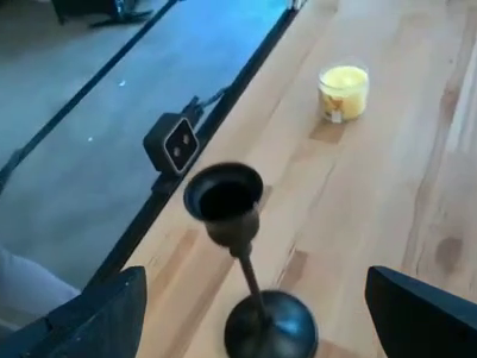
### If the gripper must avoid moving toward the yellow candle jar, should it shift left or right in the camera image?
Left

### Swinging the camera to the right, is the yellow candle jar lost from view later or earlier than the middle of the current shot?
Later

